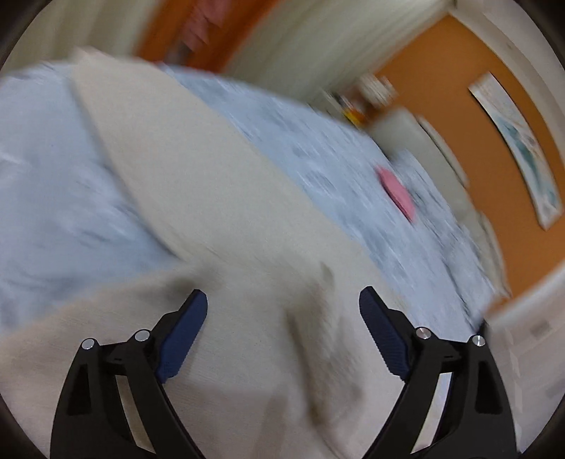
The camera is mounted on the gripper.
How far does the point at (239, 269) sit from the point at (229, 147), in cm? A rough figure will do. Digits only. 15
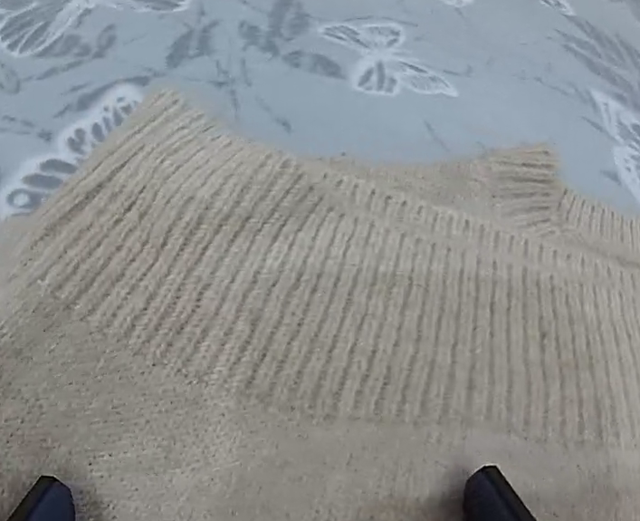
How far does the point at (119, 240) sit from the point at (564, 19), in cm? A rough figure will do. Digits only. 34
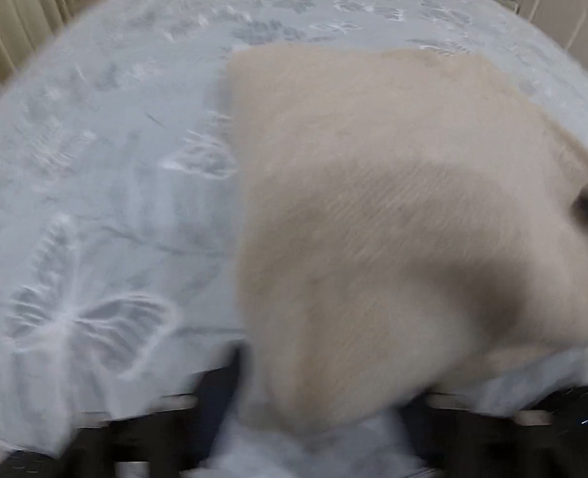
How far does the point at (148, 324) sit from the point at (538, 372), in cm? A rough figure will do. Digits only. 25
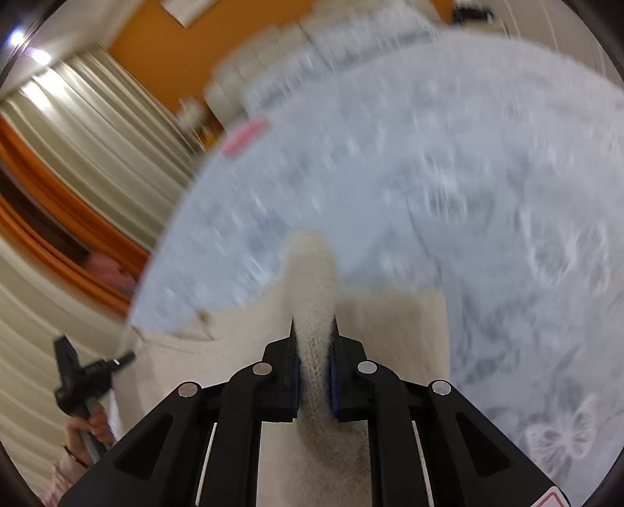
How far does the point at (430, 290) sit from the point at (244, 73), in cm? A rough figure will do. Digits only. 187
